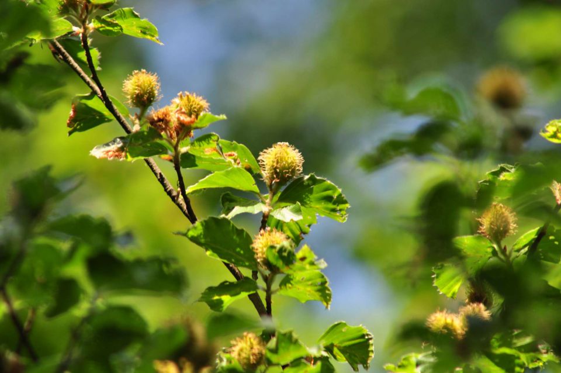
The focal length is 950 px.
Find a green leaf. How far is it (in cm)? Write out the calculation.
Location: (136, 275)
Edge pixels: (88, 270), (185, 279)
Size in the image = √((185 - 88)² + (279 - 270)²) = 97 px
Real size ≈ 3.8 cm
Depth = focal length · real size / size in the image = 950 · 3.8 / 97 = 37.2 cm
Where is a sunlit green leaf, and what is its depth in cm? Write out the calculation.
Location: (134, 146)
Edge pixels: (90, 152), (168, 142)
Size in the image = √((168 - 90)² + (152 - 142)²) = 79 px
Real size ≈ 3.9 cm
Depth = focal length · real size / size in the image = 950 · 3.9 / 79 = 46.9 cm
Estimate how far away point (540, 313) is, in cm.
38.7
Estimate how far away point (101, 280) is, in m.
0.37
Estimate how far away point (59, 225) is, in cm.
38.1
